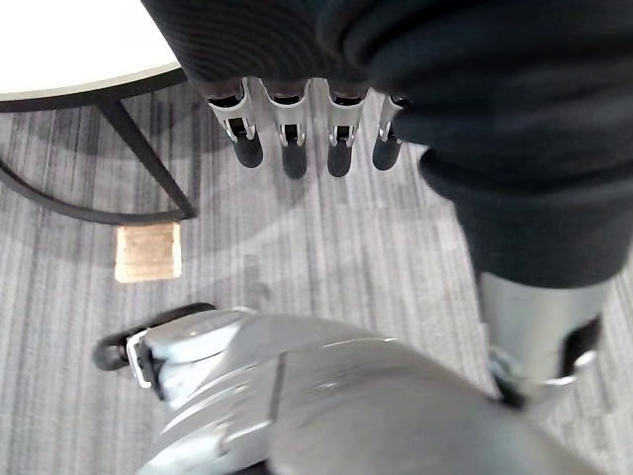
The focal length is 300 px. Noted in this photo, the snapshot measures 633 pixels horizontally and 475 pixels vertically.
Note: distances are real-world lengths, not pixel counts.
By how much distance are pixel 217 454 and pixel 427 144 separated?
183mm

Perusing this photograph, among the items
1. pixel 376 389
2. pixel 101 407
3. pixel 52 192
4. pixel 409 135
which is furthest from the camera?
pixel 52 192

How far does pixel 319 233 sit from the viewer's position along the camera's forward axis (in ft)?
1.996

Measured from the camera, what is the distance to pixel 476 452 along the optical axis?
100 millimetres

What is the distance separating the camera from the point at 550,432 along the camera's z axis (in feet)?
1.864

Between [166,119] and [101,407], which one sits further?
[166,119]

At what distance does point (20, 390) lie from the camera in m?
0.483

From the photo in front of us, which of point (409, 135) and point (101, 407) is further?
point (101, 407)

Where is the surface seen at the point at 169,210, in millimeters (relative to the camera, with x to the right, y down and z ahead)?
(-301, -71, 580)

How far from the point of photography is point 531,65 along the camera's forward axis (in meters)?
0.044

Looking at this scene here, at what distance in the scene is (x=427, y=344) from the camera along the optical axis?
23.10 inches

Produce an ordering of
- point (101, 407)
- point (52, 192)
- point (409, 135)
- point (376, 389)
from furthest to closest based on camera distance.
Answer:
point (52, 192), point (101, 407), point (376, 389), point (409, 135)

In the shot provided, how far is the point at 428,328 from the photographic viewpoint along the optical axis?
1.951 feet

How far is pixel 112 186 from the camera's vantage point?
22.57 inches

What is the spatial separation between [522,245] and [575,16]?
4.0 centimetres

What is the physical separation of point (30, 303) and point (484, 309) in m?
0.703

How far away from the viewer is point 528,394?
0.322 ft

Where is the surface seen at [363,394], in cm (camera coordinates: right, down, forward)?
(1.7, 6.6, 13.5)

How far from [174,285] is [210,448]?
446 mm

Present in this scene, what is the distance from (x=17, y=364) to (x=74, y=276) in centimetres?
16.2

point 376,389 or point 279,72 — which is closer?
point 279,72

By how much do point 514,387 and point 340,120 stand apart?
0.136 m

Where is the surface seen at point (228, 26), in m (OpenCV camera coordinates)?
(-0.022, -0.050, 0.068)
